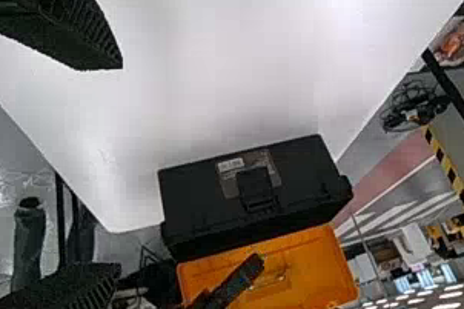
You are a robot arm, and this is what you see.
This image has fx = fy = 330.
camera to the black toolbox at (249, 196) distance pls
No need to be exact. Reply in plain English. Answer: That's 59 cm.
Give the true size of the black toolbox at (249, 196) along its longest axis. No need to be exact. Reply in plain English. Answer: Around 32 cm long.
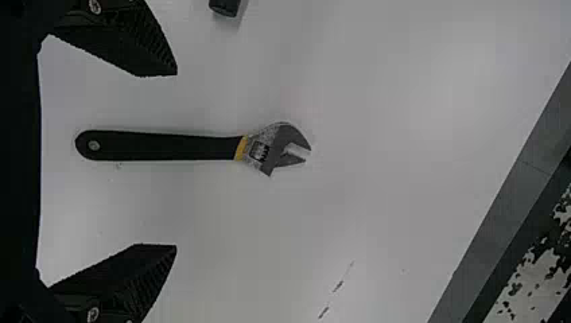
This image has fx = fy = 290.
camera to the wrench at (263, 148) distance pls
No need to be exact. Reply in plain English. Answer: That's 26 cm.
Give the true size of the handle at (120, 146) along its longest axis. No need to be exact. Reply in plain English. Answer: Around 13 cm long.
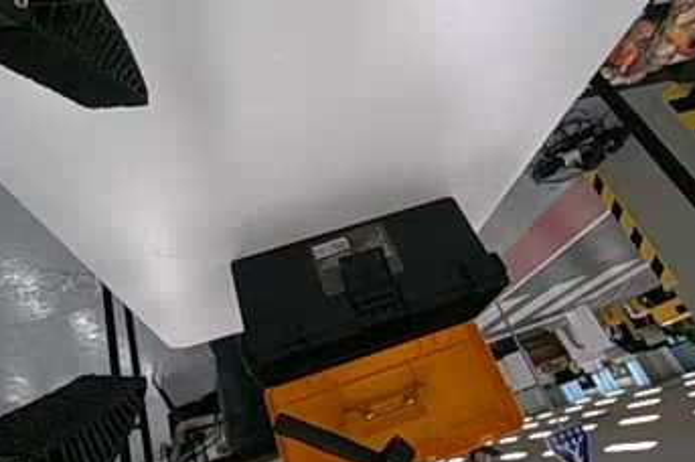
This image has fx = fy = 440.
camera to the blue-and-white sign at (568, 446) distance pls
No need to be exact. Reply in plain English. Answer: That's 417 cm.
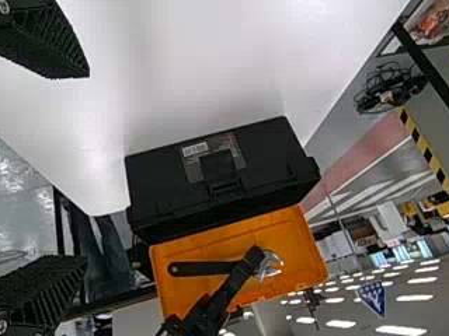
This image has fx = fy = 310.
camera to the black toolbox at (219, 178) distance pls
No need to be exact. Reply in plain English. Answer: That's 54 cm.
